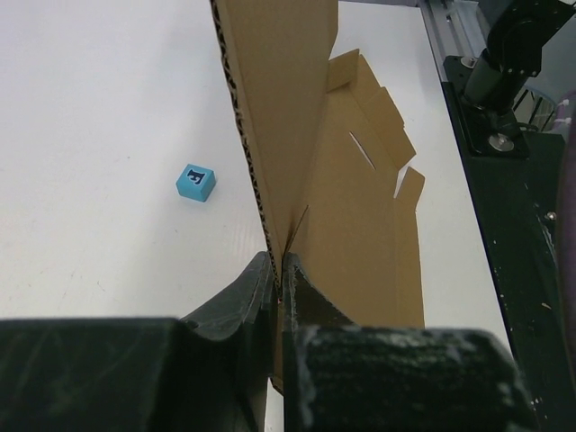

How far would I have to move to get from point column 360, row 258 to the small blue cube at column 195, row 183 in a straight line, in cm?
18.9 centimetres or so.

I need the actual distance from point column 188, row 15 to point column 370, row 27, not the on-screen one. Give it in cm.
They're about 29.1 centimetres apart.

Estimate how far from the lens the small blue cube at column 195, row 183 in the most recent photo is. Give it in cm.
About 35.0 centimetres from the camera.

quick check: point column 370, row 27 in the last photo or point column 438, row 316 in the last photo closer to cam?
Point column 438, row 316 in the last photo is closest.

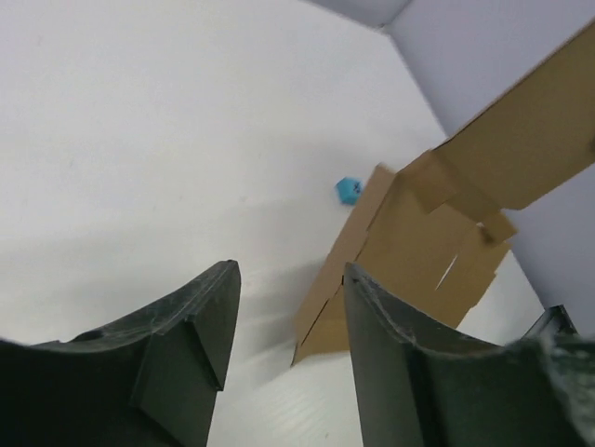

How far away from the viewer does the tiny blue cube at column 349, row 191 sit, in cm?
Roughly 45.9 centimetres from the viewpoint.

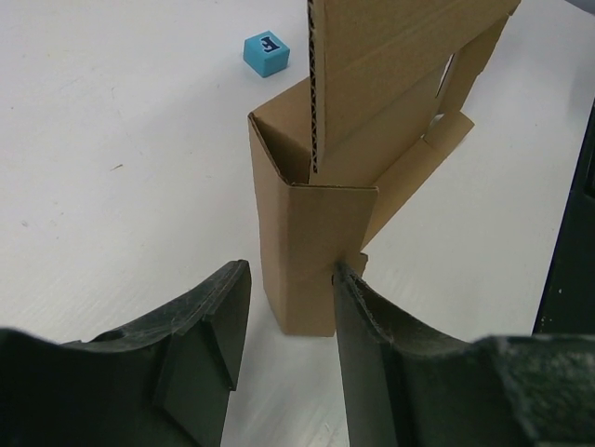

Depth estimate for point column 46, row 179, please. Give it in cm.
About 23.5 centimetres from the camera.

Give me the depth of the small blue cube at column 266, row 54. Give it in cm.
Around 30.5 centimetres.

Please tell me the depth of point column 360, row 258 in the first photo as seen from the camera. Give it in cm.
Around 24.5 centimetres.

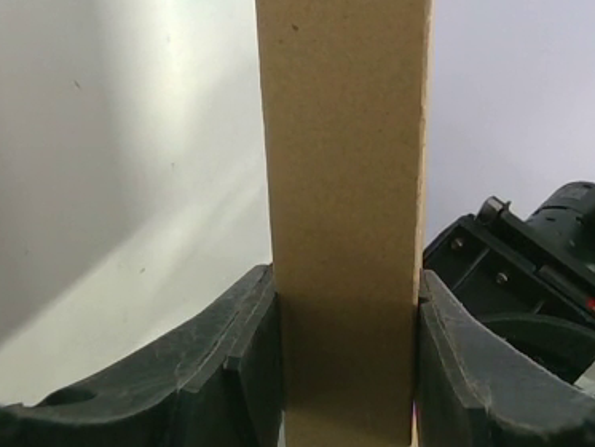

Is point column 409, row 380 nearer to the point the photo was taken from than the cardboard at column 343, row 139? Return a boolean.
false

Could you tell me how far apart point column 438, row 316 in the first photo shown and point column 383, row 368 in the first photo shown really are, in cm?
It's about 30.8 centimetres.

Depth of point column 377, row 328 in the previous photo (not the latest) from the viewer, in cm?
About 8.2 centimetres from the camera.

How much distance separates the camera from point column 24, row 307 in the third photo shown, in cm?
Close to 19.8 centimetres.

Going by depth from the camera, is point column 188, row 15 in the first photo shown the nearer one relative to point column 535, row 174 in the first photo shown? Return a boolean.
false

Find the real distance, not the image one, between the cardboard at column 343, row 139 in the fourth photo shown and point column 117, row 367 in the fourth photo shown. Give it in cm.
It comes to 5.1 centimetres.

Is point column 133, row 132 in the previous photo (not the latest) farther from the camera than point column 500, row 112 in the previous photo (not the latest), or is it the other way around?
Point column 500, row 112 in the previous photo (not the latest) lies farther out.

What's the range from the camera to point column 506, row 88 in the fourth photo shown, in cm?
79.1 centimetres.

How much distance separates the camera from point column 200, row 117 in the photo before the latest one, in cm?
28.3 centimetres, roughly.

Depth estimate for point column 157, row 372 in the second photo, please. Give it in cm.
It's roughly 6.6 centimetres from the lens.

